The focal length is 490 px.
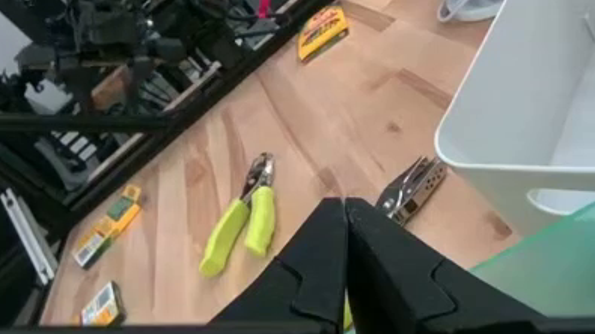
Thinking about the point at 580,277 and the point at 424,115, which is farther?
the point at 424,115

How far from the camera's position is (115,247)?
1.968 feet

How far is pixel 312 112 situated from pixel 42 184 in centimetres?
47.7

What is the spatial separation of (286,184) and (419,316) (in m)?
0.38

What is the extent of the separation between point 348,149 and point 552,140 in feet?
0.57

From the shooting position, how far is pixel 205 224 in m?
0.49

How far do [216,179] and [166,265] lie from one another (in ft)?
0.36

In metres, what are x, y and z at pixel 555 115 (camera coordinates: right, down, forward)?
(0.147, -0.030, 0.275)

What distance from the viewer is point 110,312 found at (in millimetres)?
486

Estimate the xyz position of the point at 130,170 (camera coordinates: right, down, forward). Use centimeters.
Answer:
(-25.5, 0.5, 75.2)

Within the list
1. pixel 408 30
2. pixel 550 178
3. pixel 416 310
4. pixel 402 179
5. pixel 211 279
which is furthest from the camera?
pixel 408 30

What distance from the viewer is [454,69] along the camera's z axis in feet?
1.29

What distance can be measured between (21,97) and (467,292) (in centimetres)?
213.0

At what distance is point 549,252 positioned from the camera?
0.17 meters

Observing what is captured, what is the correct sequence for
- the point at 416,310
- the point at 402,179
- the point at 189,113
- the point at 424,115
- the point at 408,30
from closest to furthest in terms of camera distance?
the point at 416,310 → the point at 402,179 → the point at 424,115 → the point at 408,30 → the point at 189,113

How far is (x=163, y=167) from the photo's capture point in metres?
0.69

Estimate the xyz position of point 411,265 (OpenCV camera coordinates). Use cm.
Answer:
(1.7, 1.5, 7.3)

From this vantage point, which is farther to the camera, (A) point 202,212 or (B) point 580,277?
(A) point 202,212

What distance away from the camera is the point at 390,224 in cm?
9.0

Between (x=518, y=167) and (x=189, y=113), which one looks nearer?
(x=518, y=167)

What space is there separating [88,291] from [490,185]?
502 mm

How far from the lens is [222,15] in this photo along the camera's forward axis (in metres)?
0.69

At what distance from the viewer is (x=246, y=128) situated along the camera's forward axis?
595 mm
